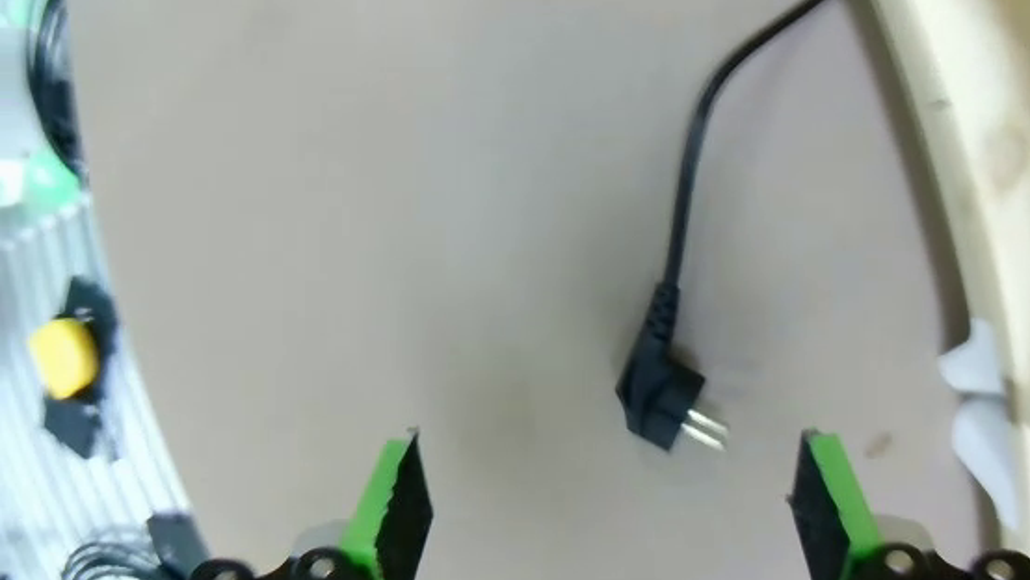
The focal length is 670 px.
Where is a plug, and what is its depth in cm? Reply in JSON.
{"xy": [659, 389], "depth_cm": 27.8}
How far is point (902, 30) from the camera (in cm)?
24.1
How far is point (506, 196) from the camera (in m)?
0.295
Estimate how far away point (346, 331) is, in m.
0.298
